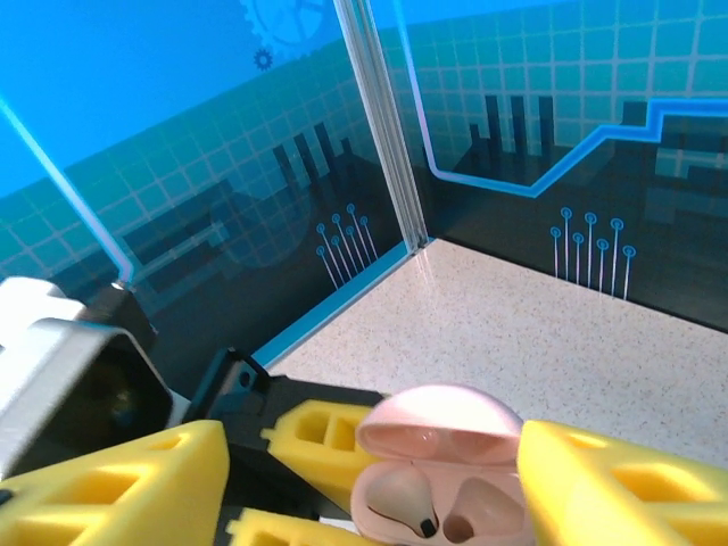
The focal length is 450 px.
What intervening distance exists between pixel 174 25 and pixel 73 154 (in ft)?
0.70

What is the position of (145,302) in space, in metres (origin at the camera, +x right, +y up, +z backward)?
(-0.333, -0.037, -0.670)

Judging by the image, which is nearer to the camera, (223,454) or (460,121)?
(223,454)

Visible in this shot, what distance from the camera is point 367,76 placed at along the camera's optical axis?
0.77 metres

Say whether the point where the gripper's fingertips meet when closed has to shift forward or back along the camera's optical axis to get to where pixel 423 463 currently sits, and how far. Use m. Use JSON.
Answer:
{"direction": "forward", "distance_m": 0.026}

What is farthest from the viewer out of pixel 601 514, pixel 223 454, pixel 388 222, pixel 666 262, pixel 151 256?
pixel 388 222

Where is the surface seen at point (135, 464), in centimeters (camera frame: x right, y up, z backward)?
(-3.7, -3.0, -7.2)

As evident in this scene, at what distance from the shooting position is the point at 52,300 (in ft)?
0.40

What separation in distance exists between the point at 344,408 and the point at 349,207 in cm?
73.6

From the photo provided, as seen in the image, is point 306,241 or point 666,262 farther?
point 306,241

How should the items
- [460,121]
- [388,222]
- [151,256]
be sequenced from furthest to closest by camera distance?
[388,222], [460,121], [151,256]

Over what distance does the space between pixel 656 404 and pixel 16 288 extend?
0.61m

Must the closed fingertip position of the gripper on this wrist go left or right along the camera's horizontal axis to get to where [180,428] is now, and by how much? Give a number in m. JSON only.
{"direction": "left", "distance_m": 0.038}

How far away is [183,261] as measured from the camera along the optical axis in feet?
2.25

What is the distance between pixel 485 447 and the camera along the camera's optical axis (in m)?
0.11

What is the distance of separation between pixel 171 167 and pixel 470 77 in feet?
1.48

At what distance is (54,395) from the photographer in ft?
0.29

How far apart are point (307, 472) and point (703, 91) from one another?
0.53m

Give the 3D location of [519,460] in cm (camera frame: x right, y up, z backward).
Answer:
(3.3, -3.9, -9.4)

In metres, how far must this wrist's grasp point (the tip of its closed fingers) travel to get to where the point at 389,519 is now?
0.03

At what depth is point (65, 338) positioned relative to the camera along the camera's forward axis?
0.10 meters

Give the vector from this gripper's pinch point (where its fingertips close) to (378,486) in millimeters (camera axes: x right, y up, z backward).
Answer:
(2, -21, -26)

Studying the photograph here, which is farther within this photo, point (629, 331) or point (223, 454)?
point (629, 331)

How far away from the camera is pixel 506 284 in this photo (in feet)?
2.47

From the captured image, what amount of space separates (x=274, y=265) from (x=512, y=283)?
0.41 m

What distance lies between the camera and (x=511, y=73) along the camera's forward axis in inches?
23.31

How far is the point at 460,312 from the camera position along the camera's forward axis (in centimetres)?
73.3
